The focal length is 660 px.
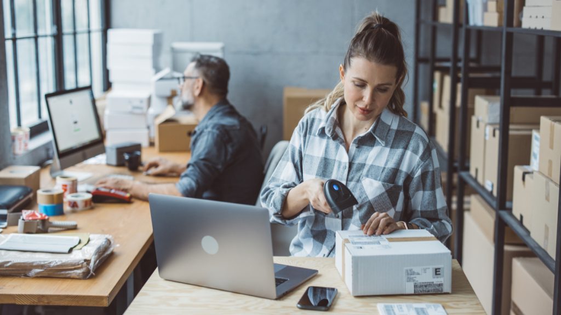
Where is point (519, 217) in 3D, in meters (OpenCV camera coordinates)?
(1.00, 0.25, 2.77)

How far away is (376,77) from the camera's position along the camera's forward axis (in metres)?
1.98

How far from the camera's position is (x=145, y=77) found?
15.6 feet

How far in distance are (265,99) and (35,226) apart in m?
3.11

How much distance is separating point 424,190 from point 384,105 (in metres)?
0.29

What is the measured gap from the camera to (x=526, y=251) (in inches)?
120

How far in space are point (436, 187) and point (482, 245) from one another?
148cm

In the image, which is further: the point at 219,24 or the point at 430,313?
the point at 219,24

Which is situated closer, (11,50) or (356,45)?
(356,45)

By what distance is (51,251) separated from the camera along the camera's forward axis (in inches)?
82.8

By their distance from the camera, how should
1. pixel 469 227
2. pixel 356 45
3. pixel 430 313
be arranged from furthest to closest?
1. pixel 469 227
2. pixel 356 45
3. pixel 430 313

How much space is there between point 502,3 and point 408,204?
1513mm

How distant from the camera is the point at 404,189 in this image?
2088 mm

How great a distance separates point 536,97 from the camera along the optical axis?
280 centimetres

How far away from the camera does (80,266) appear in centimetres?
204

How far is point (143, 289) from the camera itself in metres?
1.78

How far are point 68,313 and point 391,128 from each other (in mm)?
1628

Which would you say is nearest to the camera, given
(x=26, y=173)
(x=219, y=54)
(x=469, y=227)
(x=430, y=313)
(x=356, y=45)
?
(x=430, y=313)

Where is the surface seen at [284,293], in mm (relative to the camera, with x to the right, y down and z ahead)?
(11, 357, 1731)

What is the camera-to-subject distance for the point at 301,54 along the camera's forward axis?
5.26m

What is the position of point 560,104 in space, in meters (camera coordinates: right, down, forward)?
(1.20, -0.23, 2.84)

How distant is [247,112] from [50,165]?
1993mm
